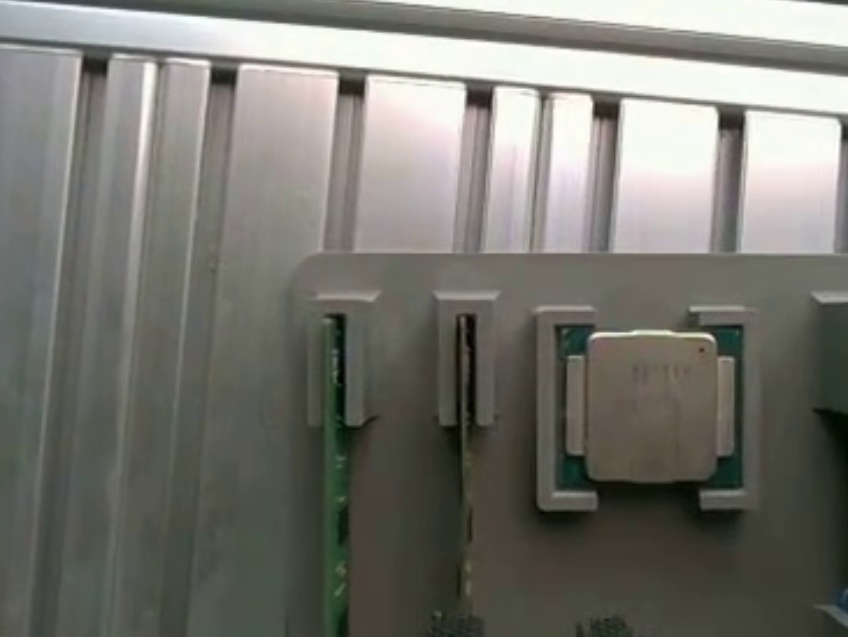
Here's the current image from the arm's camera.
Operator: How about the square silver processor, does it exceed 0.09 m across?
Robot: no
Operator: distance from camera to the square silver processor?
Robot: Looks like 0.263 m.
